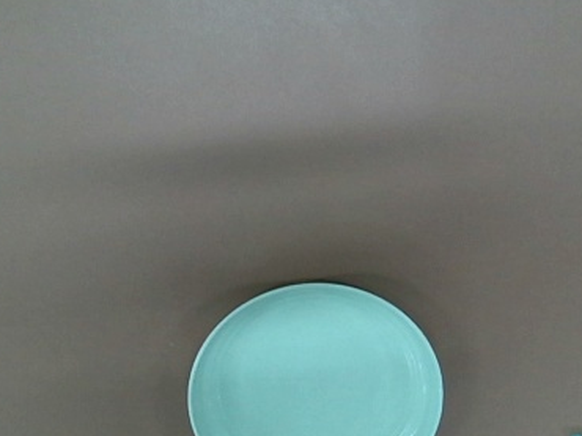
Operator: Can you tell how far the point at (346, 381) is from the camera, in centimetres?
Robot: 48.7 cm
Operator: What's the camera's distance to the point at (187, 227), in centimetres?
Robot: 46.0 cm
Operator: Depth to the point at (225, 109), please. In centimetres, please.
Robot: 43.8 cm
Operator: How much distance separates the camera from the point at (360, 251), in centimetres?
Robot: 46.4 cm
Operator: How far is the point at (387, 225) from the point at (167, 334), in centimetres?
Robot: 19.2 cm
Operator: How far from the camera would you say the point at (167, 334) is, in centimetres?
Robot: 48.2 cm
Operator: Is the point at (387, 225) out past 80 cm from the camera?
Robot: nope
